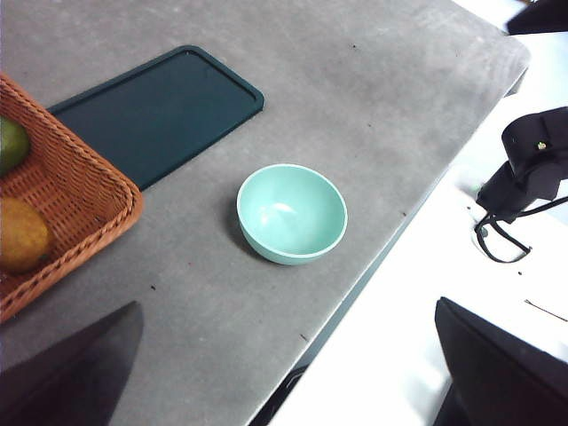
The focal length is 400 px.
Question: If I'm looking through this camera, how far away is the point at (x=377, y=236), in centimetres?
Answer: Around 49.9 cm

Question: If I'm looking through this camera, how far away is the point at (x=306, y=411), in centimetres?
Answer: Around 36.9 cm

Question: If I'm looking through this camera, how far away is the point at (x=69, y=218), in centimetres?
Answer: Around 41.5 cm

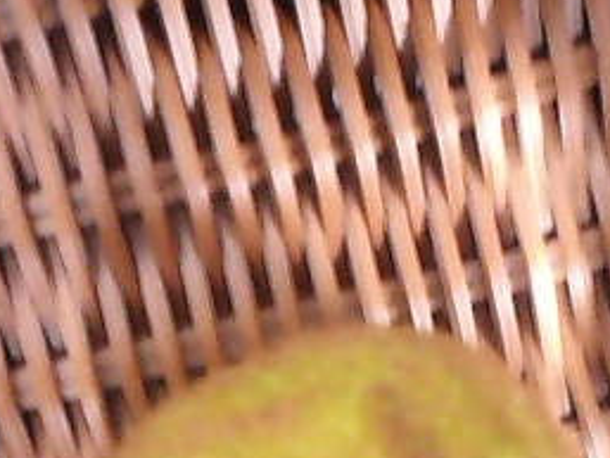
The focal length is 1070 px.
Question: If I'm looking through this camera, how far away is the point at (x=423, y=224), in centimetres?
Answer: Around 13.6 cm

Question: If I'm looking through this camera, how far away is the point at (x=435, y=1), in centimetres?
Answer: Around 13.1 cm

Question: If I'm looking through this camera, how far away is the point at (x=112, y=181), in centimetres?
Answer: Around 13.4 cm

